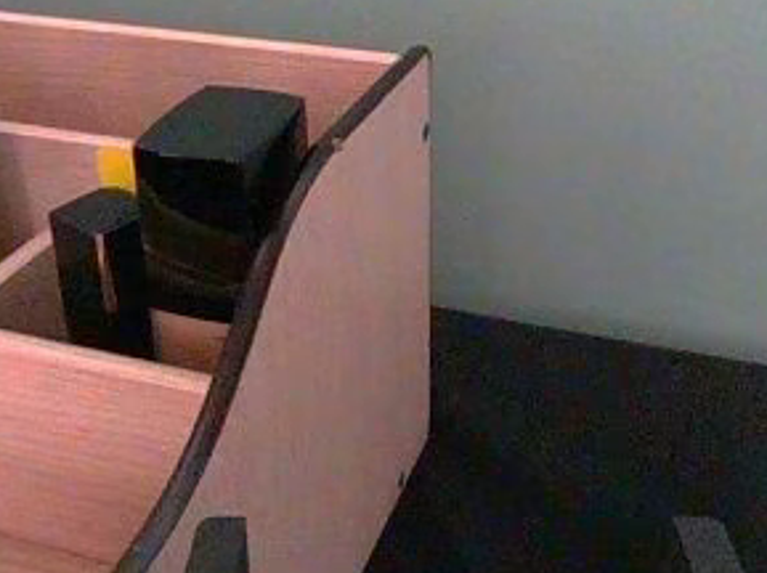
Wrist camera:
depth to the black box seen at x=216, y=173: 8.6 inches
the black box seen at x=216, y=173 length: 2.1 inches
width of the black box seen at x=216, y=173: 1.2 inches
